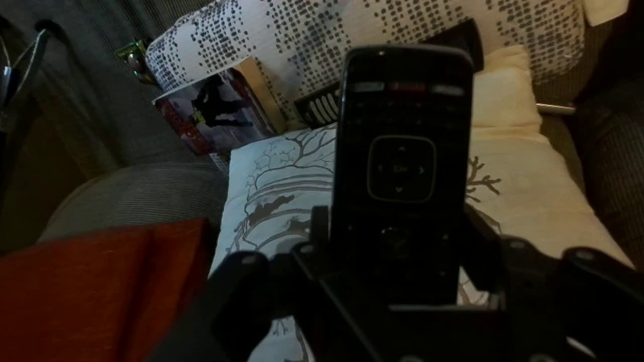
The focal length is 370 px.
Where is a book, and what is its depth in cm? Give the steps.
Location: (222, 113)
Edge pixels: (203, 78), (236, 148)
Size in pixels = sqrt((236 - 203)^2 + (148 - 78)^2) = 77 px
Real size ≈ 10.8 cm
Distance = focal length * real size / size in pixels = 370 * 10.8 / 77 = 51.9 cm
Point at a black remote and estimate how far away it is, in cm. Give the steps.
Location: (405, 88)
Edge pixels: (390, 300), (410, 46)
Size in pixels = sqrt((410 - 390)^2 + (300 - 46)^2) = 255 px
Real size ≈ 9.8 cm
Distance = focal length * real size / size in pixels = 370 * 9.8 / 255 = 14.2 cm
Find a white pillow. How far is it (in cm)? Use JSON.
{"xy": [524, 194], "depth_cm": 33.0}
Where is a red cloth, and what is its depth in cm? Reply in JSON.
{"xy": [99, 287], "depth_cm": 53.2}
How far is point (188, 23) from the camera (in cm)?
52.6
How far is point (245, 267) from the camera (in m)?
0.112
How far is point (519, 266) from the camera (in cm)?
10.8
